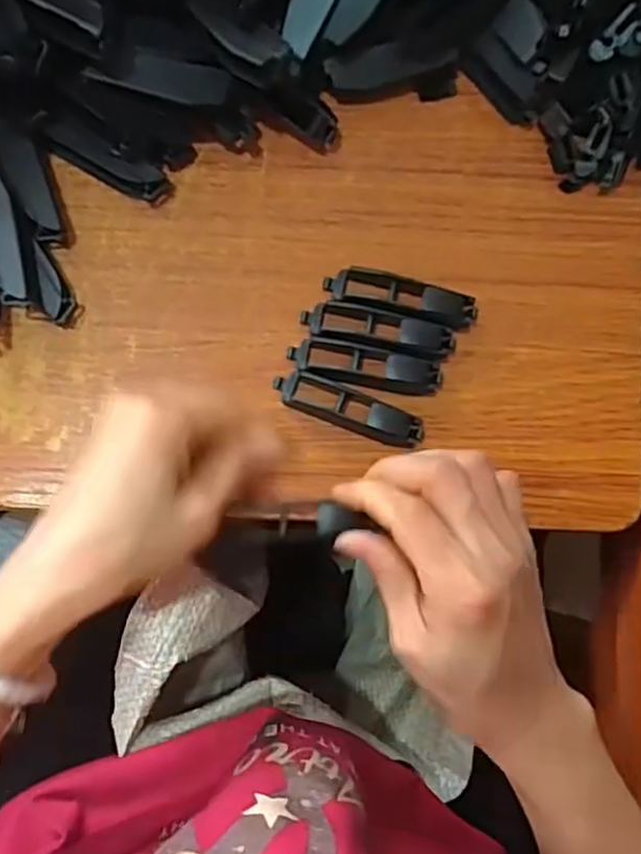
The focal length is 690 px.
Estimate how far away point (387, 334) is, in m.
0.35
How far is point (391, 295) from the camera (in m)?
0.34
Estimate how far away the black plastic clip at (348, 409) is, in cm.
35.3
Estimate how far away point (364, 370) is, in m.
0.34
